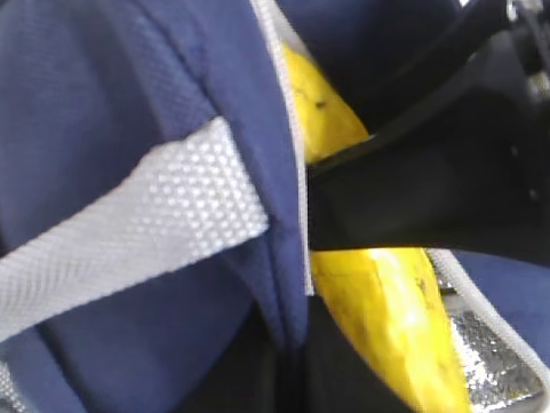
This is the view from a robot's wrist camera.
<question>Let me know the depth of the banana seen at (393, 314). In cm, please. Return JSON.</question>
<answer>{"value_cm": 15}</answer>
<question>Check which of the surface at (512, 96) and the surface at (126, 404) is farther from the camera. Return JSON.</question>
<answer>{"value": "surface at (126, 404)"}</answer>
<question>Which one is more in the foreground, the surface at (491, 117) or the surface at (253, 249)? Return JSON.</question>
<answer>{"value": "surface at (253, 249)"}</answer>
<question>What distance is the surface at (463, 211) from the camera at in cm? Return JSON.</question>
<answer>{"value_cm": 14}</answer>
<question>Distance from camera to the surface at (254, 348): does it exceed 16cm? Return JSON.</question>
<answer>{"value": false}</answer>
<question>Tell me if the surface at (85, 378) is nearer to the camera than 8cm. Return JSON.</question>
<answer>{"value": false}</answer>
